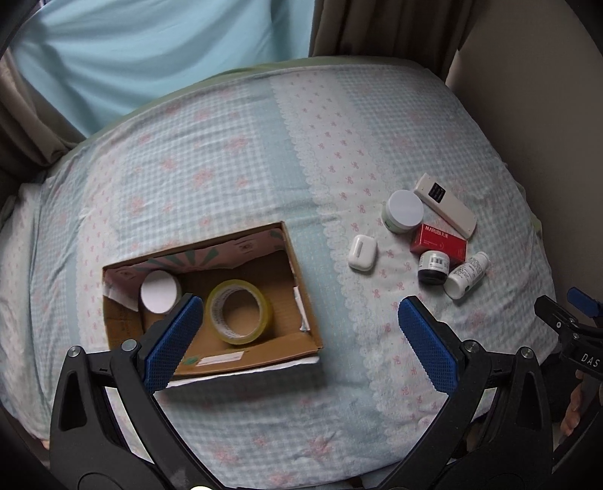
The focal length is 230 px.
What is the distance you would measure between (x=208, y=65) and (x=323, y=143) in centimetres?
66.0

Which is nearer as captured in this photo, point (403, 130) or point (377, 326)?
point (377, 326)

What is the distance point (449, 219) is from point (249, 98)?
0.58 m

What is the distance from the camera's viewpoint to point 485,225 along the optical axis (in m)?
0.41

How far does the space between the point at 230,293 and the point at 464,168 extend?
0.60m

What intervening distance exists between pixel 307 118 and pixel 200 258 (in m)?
0.41

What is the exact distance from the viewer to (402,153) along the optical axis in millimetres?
484

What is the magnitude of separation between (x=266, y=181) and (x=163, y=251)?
244mm

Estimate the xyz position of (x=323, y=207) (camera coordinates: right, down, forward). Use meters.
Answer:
(0.041, -0.055, 0.438)

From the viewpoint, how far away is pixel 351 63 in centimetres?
59.9

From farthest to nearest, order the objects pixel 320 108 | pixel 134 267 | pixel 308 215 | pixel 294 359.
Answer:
pixel 320 108 > pixel 308 215 > pixel 134 267 > pixel 294 359

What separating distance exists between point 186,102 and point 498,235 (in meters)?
0.90

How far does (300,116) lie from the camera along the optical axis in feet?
1.73

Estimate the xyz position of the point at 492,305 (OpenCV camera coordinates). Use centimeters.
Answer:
(41.0, 14.9, 35.7)

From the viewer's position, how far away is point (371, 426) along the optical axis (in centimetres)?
28.3

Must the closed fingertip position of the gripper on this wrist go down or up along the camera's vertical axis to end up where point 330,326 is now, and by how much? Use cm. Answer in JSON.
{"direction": "down", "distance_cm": 11.4}

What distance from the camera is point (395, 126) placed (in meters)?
0.51

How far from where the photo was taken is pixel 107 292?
0.28 meters

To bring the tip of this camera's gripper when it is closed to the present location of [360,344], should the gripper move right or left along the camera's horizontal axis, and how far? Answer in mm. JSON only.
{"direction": "right", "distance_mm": 98}

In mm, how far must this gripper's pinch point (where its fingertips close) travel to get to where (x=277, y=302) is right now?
245

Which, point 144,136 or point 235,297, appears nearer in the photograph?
point 235,297

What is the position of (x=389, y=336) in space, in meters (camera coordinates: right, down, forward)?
(0.151, 0.171, 0.350)

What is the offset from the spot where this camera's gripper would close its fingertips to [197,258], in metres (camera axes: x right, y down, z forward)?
(-0.156, 0.000, 0.194)

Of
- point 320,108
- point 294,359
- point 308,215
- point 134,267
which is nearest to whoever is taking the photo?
point 294,359

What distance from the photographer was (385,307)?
36.9 centimetres

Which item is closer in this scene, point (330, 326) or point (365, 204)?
point (330, 326)

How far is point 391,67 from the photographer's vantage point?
603 mm
